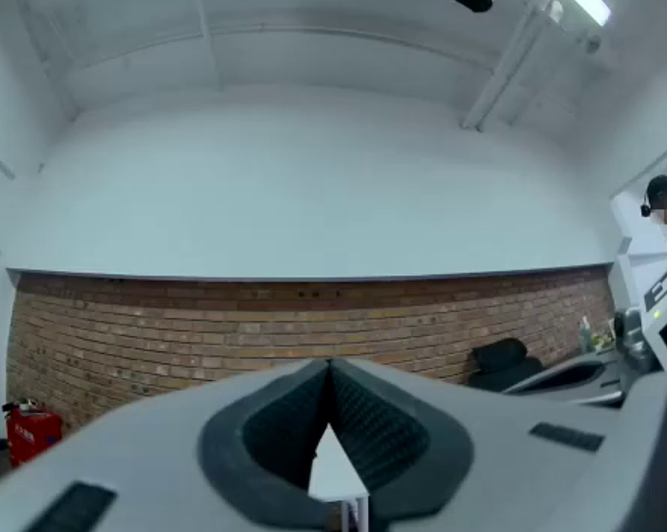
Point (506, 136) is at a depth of 1.77 metres.
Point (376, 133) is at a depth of 1.45 metres.
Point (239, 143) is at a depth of 1.26 metres.
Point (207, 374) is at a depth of 0.96 metres.
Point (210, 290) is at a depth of 1.09 metres.
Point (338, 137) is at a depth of 1.38 metres.
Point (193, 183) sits 1.13 metres from the camera.
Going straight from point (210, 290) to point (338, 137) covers 1.23 metres.
